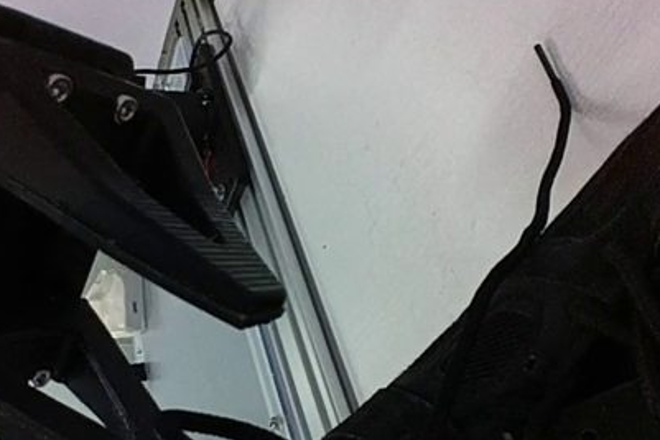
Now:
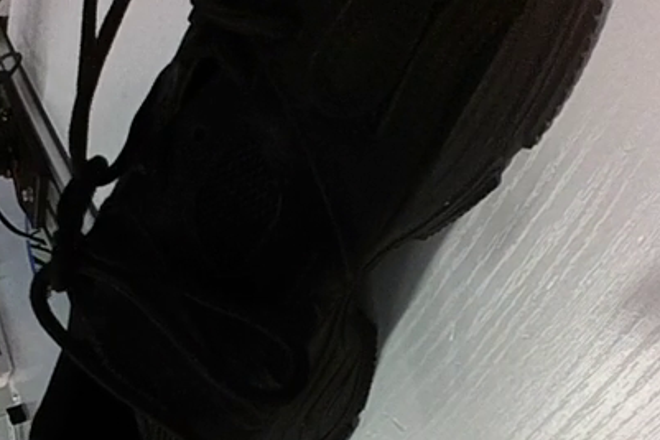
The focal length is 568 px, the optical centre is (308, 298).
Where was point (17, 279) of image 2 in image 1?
hidden
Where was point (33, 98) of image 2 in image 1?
[241, 92]
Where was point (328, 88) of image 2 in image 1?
out of view
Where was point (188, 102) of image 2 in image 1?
[580, 392]
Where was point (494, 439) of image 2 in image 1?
out of view
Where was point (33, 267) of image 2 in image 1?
hidden
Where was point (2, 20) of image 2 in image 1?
out of view
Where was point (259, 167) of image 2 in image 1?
out of view
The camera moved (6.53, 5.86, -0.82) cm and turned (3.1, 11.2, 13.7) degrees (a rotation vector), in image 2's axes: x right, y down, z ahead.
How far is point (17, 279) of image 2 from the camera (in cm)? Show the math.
In image 1: hidden, so can't triangulate
Depth ≈ 61.6 cm
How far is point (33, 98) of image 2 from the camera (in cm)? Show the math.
In image 1: (241, 92)
Lens distortion: too large to triangulate
Depth ≈ 47.1 cm
